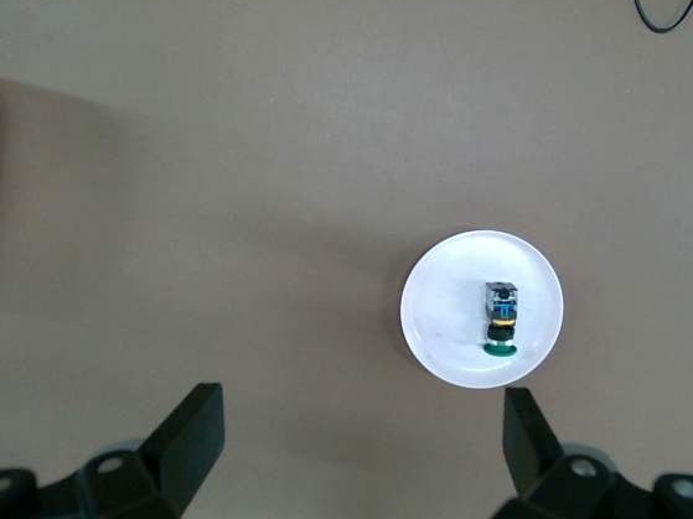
How far must I translate sideways so my jaws align with the white plate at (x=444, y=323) in inches?
=> 2.6 inches to the right.
How much more must the gripper move forward for its fingers to be level with the white plate in inches?
=> About 15.2 inches.
